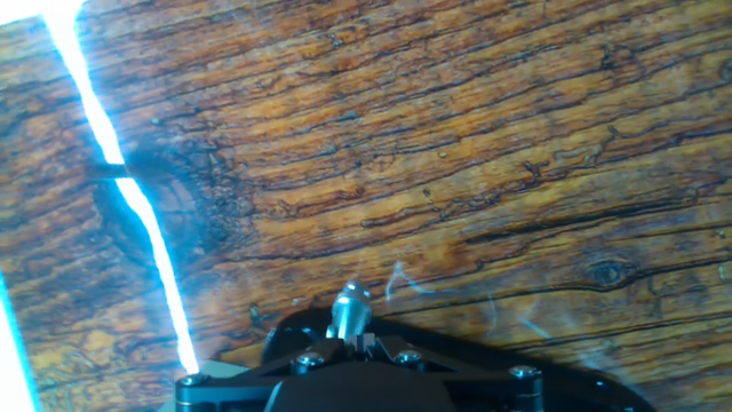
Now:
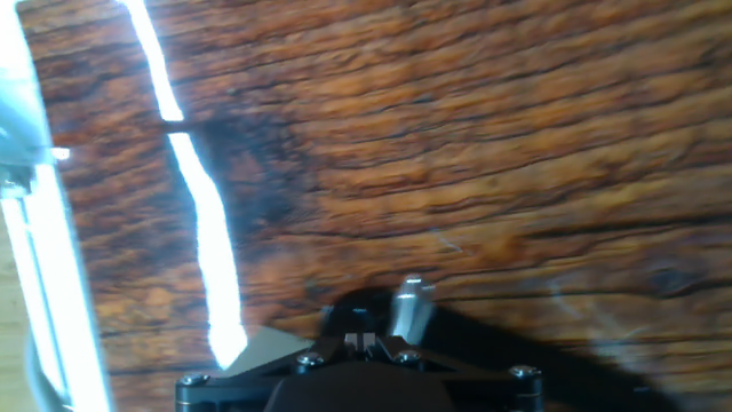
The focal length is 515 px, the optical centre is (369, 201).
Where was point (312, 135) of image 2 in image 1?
[243, 159]
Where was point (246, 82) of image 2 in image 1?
[170, 111]
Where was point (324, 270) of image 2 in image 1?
[268, 296]
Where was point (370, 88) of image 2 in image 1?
[295, 109]
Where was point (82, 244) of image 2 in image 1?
[11, 291]
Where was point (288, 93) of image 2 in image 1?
[214, 119]
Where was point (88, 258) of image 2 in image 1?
[18, 305]
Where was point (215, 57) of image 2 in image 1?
[138, 90]
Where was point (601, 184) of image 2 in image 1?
[529, 184]
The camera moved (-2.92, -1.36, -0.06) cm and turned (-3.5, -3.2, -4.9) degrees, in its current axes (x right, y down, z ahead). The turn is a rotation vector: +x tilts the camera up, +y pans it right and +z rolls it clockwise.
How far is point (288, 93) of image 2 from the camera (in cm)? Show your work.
Same point in image 1: (214, 119)
Lens distortion: small
Corrected for the turn = (214, 119) rotated by (3.5, 3.2, 4.9) degrees = (252, 76)
Disparity in x = 252 - 288 = -36 px
Pixels from centre = 252 - 369 = -117 px
Depth = (focal length · move right - pixels from centre · move ahead) / disparity = (515 · (-2.92) - (-117) · (-0.06)) / (-36) = (-1503.8 - 7.02) / (-36) = -1510.82 / (-36) = 42.0 cm
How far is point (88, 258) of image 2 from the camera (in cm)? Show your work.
Same point in image 1: (18, 305)
Lens distortion: small
Corrected for the turn = (18, 305) rotated by (3.5, 3.2, 4.9) degrees = (55, 242)
Disparity in x = 55 - 88 = -33 px
Pixels from centre = 55 - 369 = -314 px
Depth = (focal length · move right - pixels from centre · move ahead) / disparity = (515 · (-2.92) - (-314) · (-0.06)) / (-33) = (-1503.8 - 18.84) / (-33) = -1522.64 / (-33) = 46.1 cm
